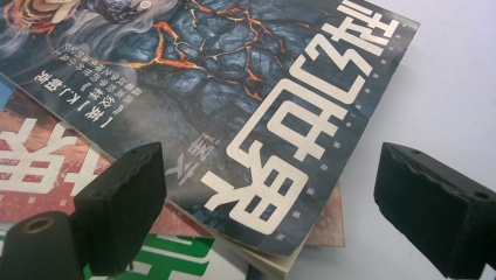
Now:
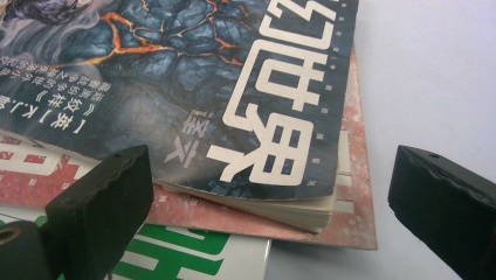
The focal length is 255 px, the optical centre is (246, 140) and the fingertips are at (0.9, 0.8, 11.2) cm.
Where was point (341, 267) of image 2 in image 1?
[318, 262]
